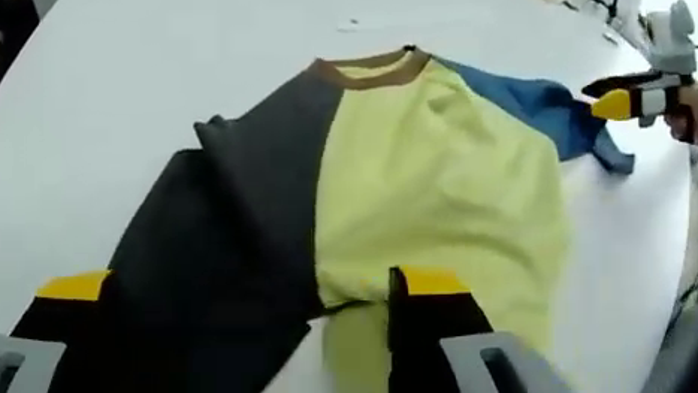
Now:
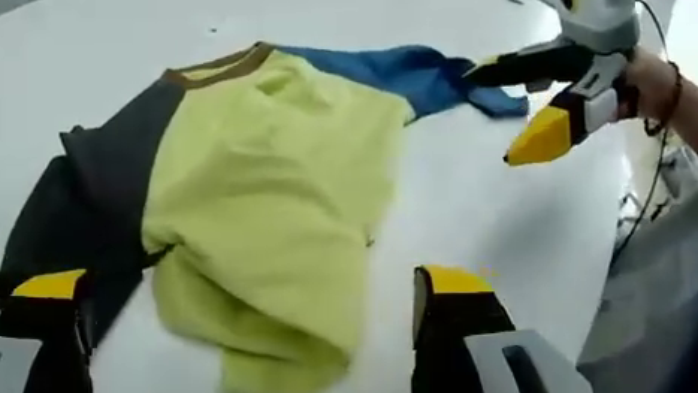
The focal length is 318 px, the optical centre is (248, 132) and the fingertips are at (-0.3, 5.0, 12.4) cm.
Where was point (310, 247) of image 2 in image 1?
[517, 317]
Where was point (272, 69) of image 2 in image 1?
[435, 83]
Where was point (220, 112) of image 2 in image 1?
[390, 127]
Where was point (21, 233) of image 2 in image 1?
[139, 241]
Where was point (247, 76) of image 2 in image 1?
[408, 86]
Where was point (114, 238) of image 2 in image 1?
[275, 270]
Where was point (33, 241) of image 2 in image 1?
[156, 254]
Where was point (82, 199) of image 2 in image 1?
[231, 212]
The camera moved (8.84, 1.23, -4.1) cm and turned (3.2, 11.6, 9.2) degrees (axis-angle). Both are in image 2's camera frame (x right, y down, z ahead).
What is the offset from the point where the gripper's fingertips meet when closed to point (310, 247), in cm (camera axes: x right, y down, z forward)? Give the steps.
Match in image 1: (517, 317)
Lens distortion: too large to triangulate
Depth ≈ 15.2 cm
Right of the camera ≈ 3.1 cm
Down from the camera ≈ 5.8 cm
Offset = (right, down, depth) − fingertips = (3.1, 5.8, 15.2) − (-0.3, 5.0, 12.4) = (3.4, 0.8, 2.8) cm
If I closed now, would that point be between the fingertips? no
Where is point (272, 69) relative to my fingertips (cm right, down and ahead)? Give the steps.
Match in image 1: (435, 83)
Lens distortion: too large to triangulate
Depth ≈ 34.6 cm
Right of the camera ≈ 2.7 cm
Down from the camera ≈ -7.0 cm
Offset = (right, down, depth) − fingertips = (2.7, -7.0, 34.6) − (-0.3, 5.0, 12.4) = (3.0, -12.0, 22.2) cm
If I closed now, would that point be between the fingertips? no
